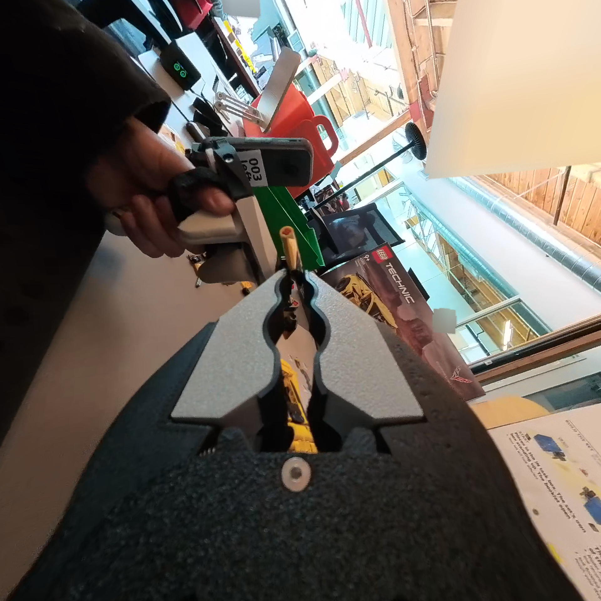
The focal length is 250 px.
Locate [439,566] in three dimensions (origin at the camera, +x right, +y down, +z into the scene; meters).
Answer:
(0.022, 0.041, 0.039)

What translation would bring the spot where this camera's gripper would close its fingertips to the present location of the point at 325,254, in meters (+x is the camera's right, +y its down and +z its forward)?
(0.122, -0.208, 1.073)

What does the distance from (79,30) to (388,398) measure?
0.902 ft

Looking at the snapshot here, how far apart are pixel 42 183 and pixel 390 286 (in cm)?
56.3

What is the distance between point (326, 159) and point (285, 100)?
26.4 centimetres

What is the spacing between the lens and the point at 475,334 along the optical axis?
4.192 m

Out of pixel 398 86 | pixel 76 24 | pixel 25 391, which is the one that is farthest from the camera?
pixel 398 86

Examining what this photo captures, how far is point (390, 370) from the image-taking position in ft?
0.249

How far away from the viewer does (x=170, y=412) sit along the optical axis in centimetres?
6.5

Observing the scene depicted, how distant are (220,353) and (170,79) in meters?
0.816

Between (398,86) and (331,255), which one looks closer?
(331,255)

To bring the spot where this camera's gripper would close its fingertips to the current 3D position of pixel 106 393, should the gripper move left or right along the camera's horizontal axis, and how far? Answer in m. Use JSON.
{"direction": "left", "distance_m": 0.137}

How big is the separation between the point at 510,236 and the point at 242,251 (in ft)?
16.438

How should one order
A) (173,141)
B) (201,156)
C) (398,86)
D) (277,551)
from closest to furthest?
1. (277,551)
2. (201,156)
3. (173,141)
4. (398,86)

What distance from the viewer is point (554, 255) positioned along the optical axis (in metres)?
2.846

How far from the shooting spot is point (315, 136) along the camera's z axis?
3.128 feet

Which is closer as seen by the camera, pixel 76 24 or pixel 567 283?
pixel 76 24

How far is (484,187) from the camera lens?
11.802 ft

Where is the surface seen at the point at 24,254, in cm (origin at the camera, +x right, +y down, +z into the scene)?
(-17.2, -2.9, 15.7)

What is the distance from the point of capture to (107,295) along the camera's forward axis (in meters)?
0.215

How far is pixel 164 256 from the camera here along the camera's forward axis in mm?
300

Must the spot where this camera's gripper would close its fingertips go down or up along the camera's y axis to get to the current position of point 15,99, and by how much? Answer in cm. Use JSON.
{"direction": "up", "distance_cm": 11.3}

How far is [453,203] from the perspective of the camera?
4774 mm

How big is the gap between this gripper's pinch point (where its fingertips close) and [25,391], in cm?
16.2

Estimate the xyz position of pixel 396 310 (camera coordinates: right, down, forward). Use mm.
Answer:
(210, 23, 553)

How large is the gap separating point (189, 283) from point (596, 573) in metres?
0.597

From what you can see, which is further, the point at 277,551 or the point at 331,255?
the point at 331,255
